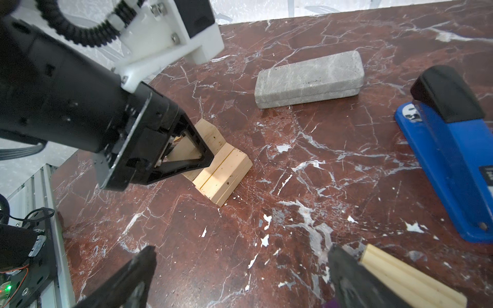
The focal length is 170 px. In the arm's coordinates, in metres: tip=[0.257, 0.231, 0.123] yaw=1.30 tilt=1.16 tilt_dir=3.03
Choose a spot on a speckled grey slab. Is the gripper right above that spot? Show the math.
Speckled grey slab: at (309, 78)
Spot straight below the gripper: (277, 276)
Offset right in the image ≈ 0.091 m
Offset up in the image ≈ 0.234 m
Image right, in the arm's axes = (cos(yaw), sin(yaw)) = (cos(1.30), sin(1.30)) = (0.267, 0.964)
Image up, in the arm's axes = (-sin(yaw), cos(yaw)) = (-0.964, 0.267)
Move = offset right · image right + offset up · image up = 0.091 · (0.267, 0.964) + 0.234 · (-0.964, 0.267) = (-0.201, 0.150) m
Target = tip + move = (0.257, 0.231) + (-0.201, 0.150) = (0.056, 0.381) m
Length of the move = √((-0.201)² + 0.150²) = 0.251 m
Lined up (within 0.02 m)? 0.251 ≥ 0.02, so no
